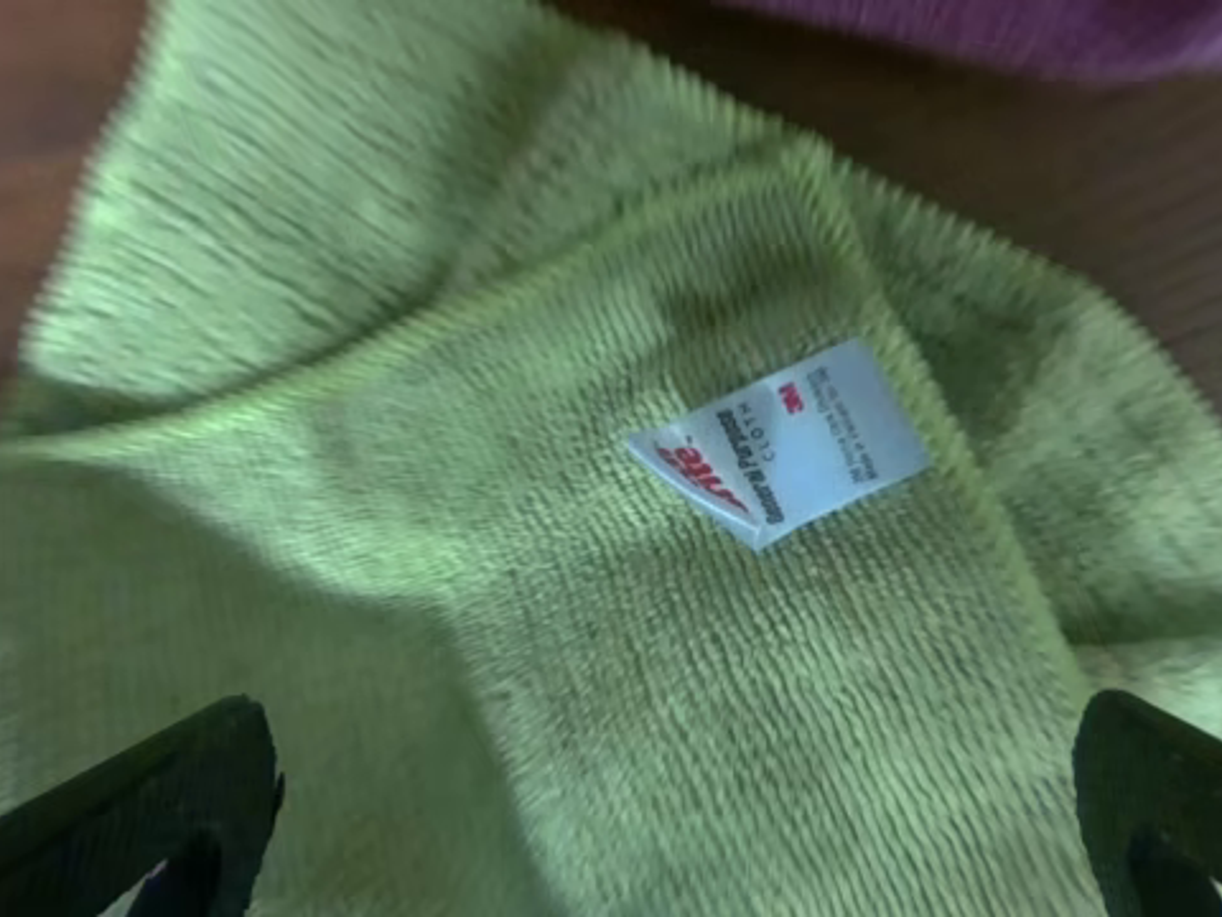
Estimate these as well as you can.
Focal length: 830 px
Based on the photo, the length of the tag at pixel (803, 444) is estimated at 3 cm.
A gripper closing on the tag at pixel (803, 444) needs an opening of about 2 cm.
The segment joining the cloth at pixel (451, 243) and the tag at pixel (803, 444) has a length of 6 cm.
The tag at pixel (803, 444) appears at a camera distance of 11 cm.
